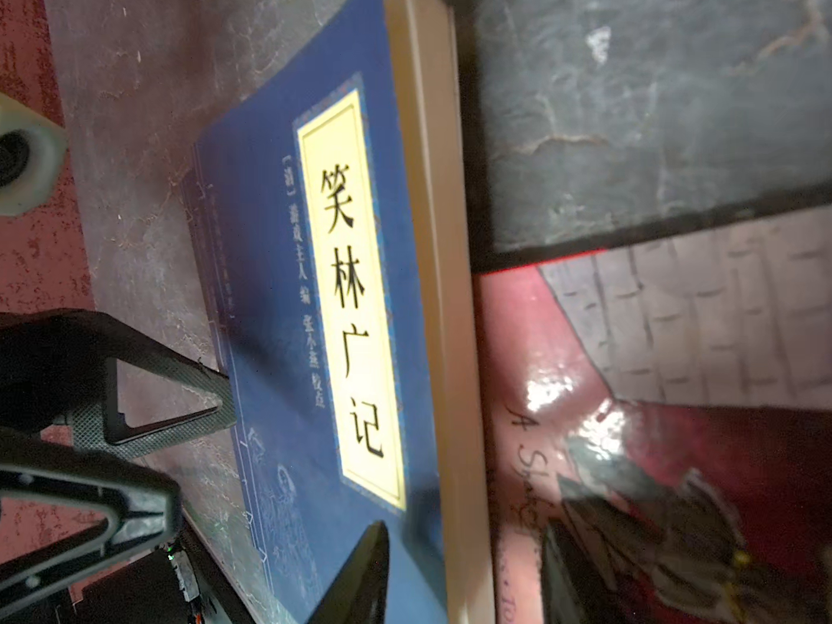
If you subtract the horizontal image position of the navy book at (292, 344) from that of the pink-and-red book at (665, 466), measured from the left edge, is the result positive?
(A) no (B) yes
(B)
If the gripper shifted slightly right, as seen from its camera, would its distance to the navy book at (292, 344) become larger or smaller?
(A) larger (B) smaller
(A)
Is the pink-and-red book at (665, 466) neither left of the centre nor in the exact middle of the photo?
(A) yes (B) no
(A)
